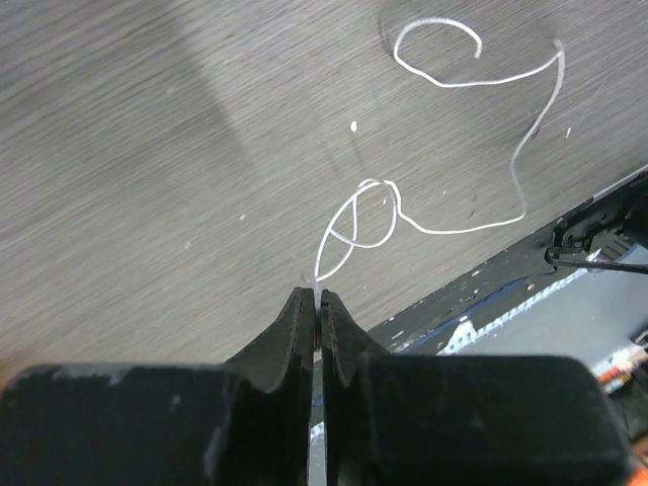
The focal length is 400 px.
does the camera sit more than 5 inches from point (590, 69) Yes.
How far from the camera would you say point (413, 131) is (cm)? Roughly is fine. Approx. 24 centimetres.
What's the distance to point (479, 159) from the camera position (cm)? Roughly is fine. Approx. 28 centimetres.
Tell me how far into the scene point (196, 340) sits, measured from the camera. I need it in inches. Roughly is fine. Approx. 11 inches.
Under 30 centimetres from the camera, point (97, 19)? Yes.
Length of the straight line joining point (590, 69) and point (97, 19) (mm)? Approx. 294 millimetres.
